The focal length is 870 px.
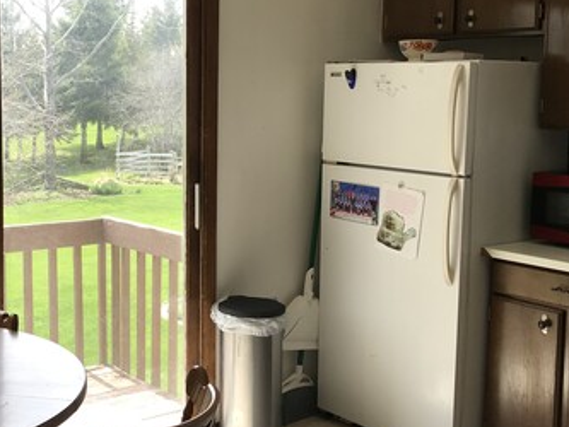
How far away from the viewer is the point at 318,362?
4177mm

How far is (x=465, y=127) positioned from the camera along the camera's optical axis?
3475 mm

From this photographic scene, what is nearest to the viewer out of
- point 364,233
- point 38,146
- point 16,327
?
point 16,327

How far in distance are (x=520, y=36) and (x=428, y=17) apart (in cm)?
42

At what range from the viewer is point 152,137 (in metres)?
3.65

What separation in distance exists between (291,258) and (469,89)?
1175 mm

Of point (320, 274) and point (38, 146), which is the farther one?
point (320, 274)

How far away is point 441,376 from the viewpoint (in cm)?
364

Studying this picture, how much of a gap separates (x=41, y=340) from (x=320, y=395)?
1.97m

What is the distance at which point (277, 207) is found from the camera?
13.2ft

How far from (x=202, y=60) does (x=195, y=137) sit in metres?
0.33

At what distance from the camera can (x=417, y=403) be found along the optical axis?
374 cm

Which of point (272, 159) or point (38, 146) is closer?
point (38, 146)

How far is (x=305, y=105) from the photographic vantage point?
408 cm

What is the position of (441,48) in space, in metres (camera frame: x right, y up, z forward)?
(0.76, 0.80, 4.31)

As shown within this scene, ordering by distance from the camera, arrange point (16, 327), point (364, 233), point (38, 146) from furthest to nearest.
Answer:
1. point (364, 233)
2. point (38, 146)
3. point (16, 327)

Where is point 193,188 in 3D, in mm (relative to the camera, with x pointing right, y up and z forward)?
(-395, 108, 3760)

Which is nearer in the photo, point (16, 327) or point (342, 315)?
point (16, 327)

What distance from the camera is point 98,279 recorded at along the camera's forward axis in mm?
3592

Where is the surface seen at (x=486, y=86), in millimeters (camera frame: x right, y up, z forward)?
(785, 502, 3510)

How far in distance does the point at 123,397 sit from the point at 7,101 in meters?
1.38

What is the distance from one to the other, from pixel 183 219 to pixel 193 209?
2.7 inches

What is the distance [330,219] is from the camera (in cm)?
403
